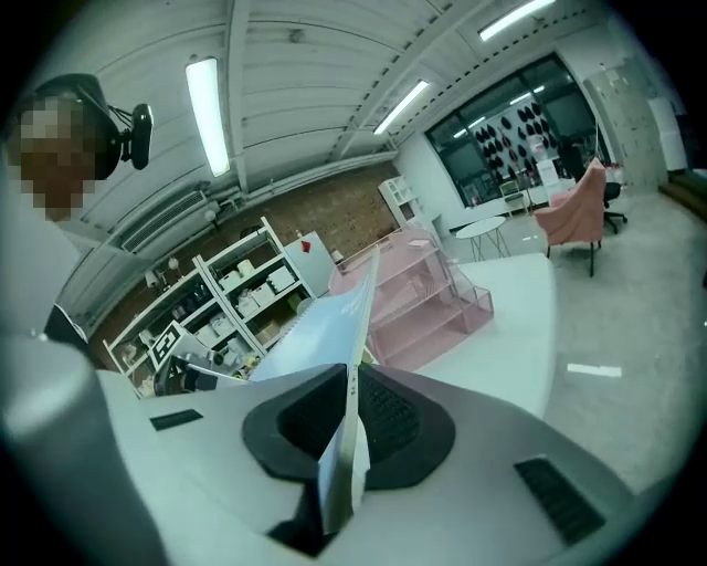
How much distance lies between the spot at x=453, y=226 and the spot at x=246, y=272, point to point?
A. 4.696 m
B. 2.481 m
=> A
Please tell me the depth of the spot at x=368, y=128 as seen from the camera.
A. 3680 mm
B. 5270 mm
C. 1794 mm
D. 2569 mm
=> D
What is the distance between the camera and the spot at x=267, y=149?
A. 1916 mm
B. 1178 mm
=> A
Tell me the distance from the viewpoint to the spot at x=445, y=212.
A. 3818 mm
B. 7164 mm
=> A
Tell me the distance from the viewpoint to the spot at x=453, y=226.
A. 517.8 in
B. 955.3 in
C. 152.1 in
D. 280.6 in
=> C
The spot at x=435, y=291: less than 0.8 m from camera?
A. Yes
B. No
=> A
